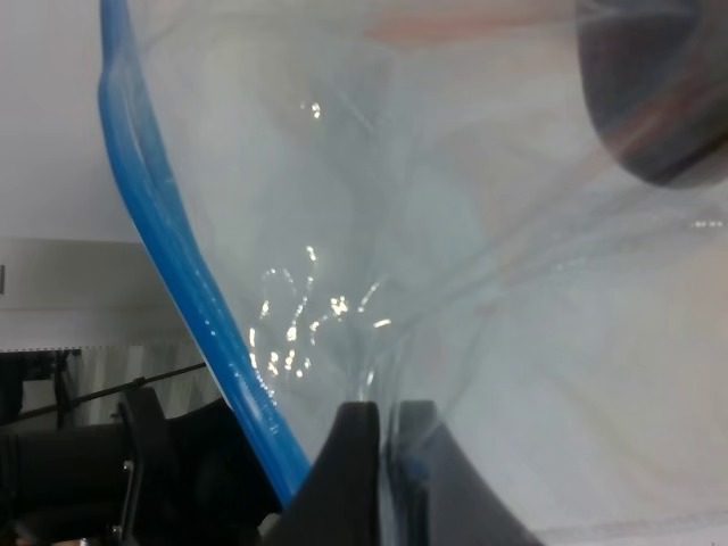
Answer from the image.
How far away does the surface at <21, 309> sit from the point where this was shot?
=> Approximately 1.54 m.
Depth estimate for the surface at <49, 288>, please.
=> Approximately 1.51 m.
Using depth, how far is the surface at <93, 290> from the surface at <19, 278>?
=> Around 0.16 m.
What depth does the camera see the surface at <33, 246> at?
=> I'd say 1.39 m.
